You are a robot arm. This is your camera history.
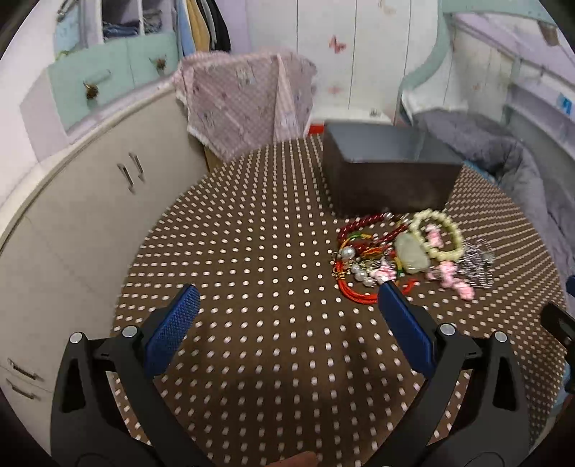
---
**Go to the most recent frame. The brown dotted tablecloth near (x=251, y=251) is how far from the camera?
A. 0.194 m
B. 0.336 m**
A.

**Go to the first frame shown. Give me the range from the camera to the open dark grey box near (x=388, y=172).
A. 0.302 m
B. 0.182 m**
B.

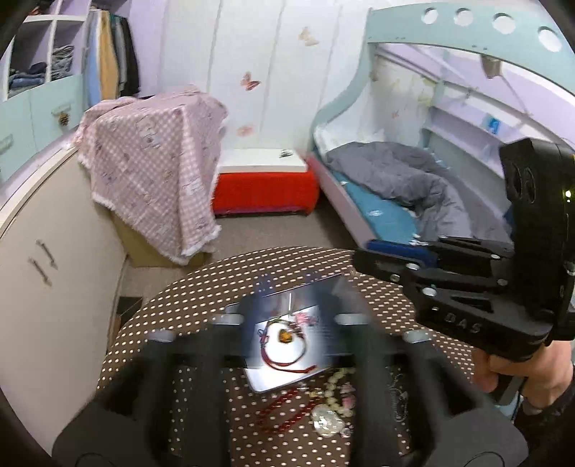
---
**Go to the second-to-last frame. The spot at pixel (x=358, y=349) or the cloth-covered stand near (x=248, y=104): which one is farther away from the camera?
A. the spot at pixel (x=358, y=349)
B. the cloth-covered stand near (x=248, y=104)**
B.

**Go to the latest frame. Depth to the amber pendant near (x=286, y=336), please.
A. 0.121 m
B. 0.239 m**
B.

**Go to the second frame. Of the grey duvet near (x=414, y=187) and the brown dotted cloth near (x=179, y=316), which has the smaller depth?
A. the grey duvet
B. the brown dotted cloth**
B.

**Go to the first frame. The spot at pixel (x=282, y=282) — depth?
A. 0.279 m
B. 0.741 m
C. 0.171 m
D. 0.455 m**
C.

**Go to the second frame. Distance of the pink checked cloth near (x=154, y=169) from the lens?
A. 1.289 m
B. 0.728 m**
B.

